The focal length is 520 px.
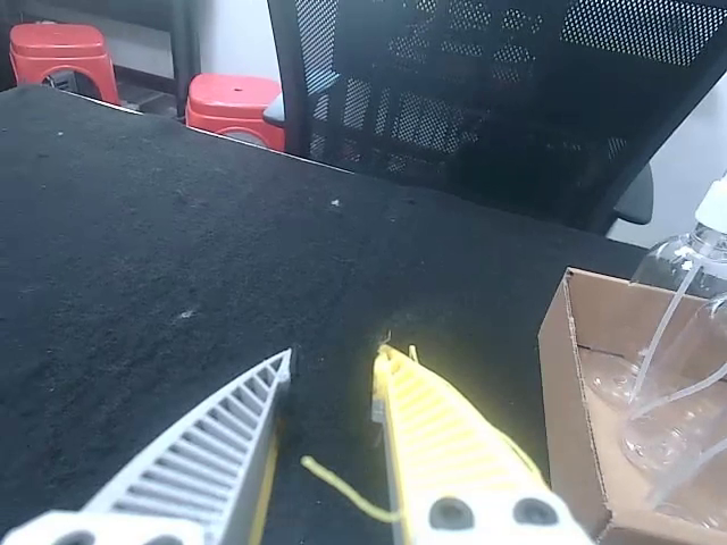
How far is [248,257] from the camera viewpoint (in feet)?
1.159

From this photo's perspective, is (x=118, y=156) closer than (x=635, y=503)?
No

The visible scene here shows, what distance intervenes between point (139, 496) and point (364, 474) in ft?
0.582

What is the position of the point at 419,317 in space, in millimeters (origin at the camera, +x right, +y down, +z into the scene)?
(44, 32, 328)

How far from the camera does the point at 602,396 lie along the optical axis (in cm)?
29.3

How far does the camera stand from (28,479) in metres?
0.215

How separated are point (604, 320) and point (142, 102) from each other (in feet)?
7.354

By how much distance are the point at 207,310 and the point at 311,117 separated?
16.17 inches

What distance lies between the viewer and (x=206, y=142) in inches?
18.89

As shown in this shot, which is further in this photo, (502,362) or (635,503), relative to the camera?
(502,362)

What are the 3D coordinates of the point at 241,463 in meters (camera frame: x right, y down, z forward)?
(-0.018, 0.032, 0.085)

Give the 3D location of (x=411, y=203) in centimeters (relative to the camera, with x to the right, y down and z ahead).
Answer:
(5.2, -5.4, 43.9)

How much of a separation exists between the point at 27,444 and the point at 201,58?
2174 mm

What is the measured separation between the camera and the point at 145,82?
2251mm

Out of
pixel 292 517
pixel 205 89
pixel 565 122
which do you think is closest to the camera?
pixel 292 517

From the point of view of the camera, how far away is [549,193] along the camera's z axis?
0.629 metres

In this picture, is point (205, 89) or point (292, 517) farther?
point (205, 89)

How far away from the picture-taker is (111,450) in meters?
0.231

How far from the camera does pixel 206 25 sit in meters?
2.045

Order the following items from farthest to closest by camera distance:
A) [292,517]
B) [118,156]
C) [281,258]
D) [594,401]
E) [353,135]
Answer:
1. [353,135]
2. [118,156]
3. [281,258]
4. [594,401]
5. [292,517]

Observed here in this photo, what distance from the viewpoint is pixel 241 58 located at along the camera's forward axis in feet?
6.656

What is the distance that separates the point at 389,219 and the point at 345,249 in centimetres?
5.8

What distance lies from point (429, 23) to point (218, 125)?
3.431ft
